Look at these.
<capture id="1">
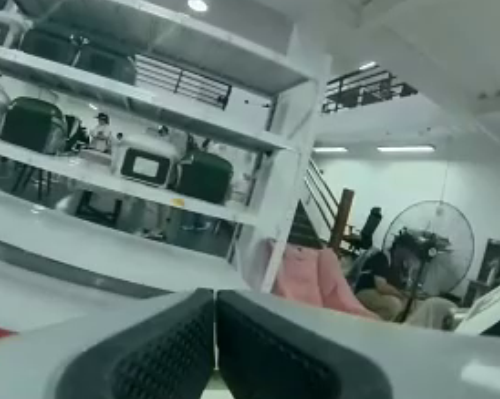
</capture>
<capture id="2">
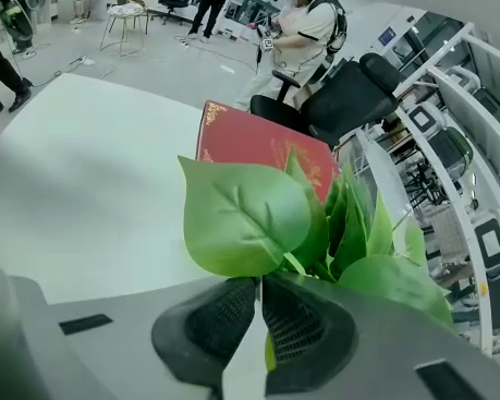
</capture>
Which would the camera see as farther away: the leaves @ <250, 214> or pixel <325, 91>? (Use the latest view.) pixel <325, 91>
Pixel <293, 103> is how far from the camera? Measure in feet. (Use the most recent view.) 7.6 ft
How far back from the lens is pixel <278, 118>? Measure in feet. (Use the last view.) 3.3 ft
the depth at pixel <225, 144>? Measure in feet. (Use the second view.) 0.7 ft
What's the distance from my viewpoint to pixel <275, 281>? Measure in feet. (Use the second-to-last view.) 5.7 ft
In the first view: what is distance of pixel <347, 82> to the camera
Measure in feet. 19.0 ft
